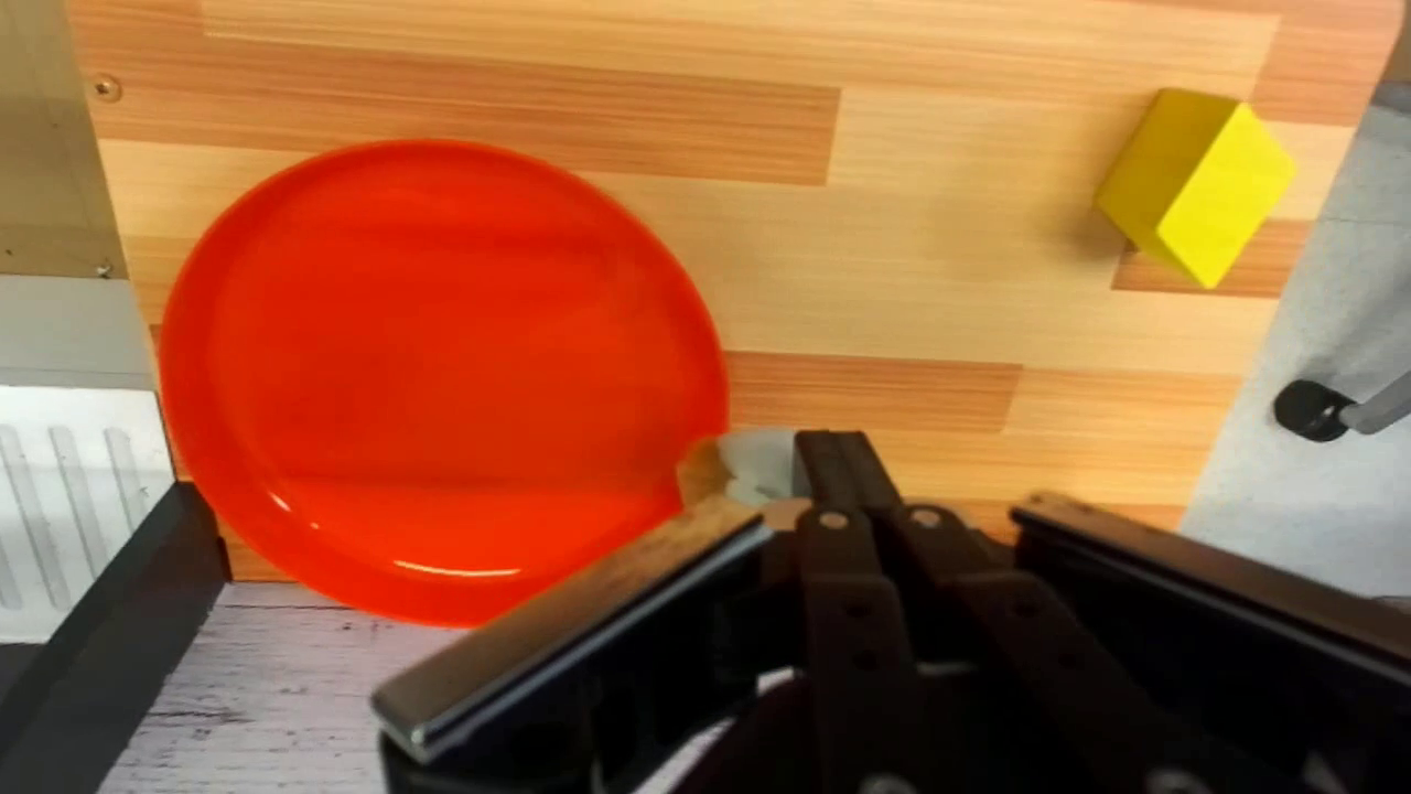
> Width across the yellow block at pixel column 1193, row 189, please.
4.6 cm
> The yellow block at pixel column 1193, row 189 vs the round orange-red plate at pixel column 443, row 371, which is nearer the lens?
the yellow block
